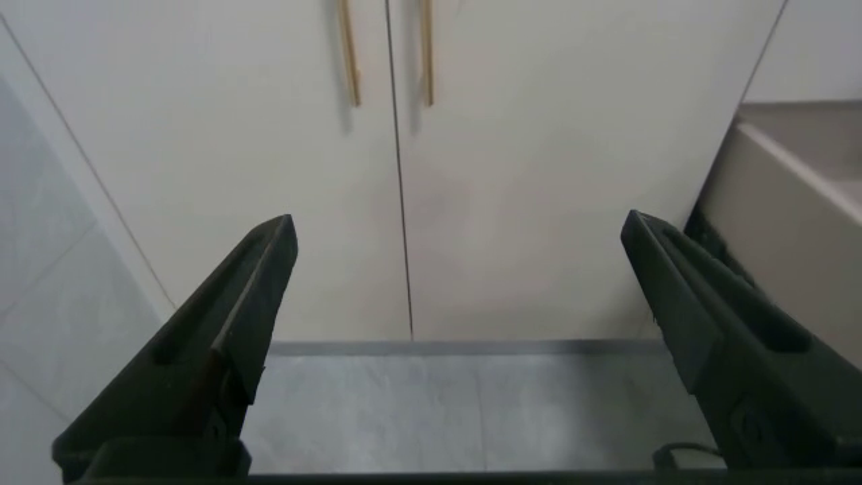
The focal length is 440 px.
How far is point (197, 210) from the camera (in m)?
0.612
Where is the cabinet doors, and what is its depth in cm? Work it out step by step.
Position in the image: (540, 175)
Endpoints: (404, 169), (707, 169)
Size in pixels = 707 - 404 = 303 px
Real size ~ 40.1 cm
Depth = focal length * real size / size in pixels = 440 * 40.1 / 303 = 58.2 cm
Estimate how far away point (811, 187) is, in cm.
44.8
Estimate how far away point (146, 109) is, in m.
0.520
